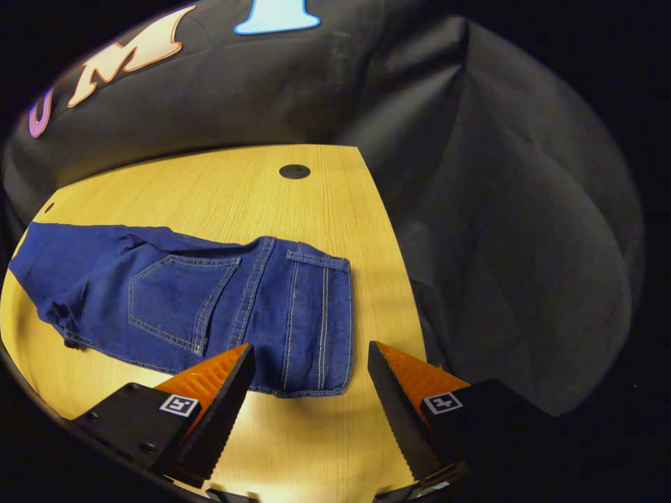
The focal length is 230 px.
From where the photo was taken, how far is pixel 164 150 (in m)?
0.326

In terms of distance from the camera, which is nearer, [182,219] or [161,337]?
[161,337]

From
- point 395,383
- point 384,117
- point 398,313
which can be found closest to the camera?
point 395,383

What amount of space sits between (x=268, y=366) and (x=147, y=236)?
0.617 feet

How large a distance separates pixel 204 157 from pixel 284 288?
15.46 inches

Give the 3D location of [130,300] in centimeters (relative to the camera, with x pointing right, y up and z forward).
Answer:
(-18.4, -5.0, 13.3)

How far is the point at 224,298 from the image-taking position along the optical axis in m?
0.154

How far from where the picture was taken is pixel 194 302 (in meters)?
0.148

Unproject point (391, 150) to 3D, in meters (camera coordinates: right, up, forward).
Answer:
(0.126, 0.246, 0.429)

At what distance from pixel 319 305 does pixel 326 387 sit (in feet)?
0.236

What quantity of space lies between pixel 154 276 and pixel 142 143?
0.401 meters

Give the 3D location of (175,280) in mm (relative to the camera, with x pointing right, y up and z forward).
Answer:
(-141, -29, 160)

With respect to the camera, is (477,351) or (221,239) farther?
(477,351)

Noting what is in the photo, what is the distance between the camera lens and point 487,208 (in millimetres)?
384

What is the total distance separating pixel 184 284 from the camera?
0.522 ft

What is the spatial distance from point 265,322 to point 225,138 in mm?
406

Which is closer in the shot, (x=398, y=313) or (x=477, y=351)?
(x=398, y=313)

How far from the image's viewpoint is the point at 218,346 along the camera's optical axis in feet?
0.433

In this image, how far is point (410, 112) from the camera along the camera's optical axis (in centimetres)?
34.6

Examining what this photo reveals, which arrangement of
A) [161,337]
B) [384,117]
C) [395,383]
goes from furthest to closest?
1. [384,117]
2. [161,337]
3. [395,383]

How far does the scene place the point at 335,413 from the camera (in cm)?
12.9

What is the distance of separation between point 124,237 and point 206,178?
0.643 ft

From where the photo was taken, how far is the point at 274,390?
0.123 m
